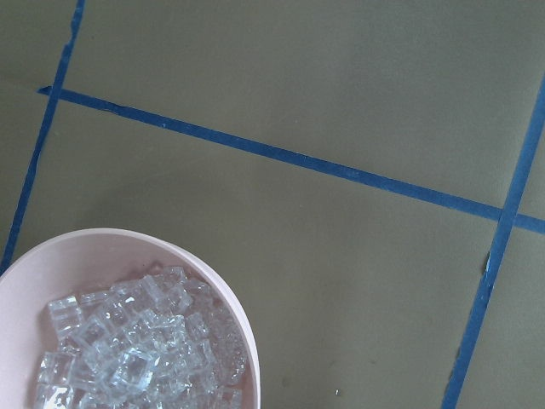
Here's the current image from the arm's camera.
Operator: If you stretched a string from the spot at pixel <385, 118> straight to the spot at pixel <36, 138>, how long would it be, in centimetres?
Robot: ~31.6 cm.
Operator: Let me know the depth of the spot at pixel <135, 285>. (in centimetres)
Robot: ~30.6 cm.
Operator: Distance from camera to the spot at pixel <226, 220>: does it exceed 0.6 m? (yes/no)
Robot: No.
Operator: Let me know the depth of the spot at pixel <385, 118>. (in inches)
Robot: ~12.4 in.
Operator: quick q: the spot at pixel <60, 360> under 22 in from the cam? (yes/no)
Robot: Yes.
